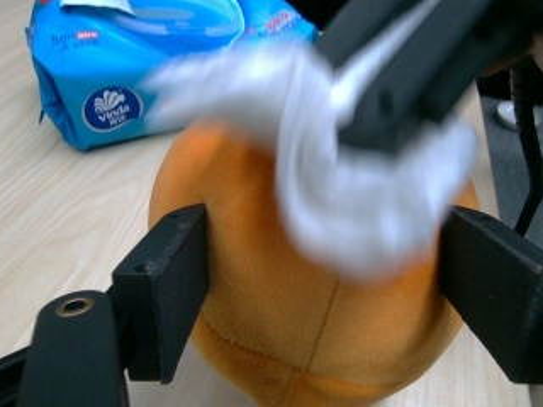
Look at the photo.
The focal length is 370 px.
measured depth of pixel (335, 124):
6.6 cm.
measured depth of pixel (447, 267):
8.8 cm.
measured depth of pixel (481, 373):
16.3 cm.
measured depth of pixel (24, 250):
20.6 cm.
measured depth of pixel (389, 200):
7.3 cm.
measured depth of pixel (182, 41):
24.6 cm.
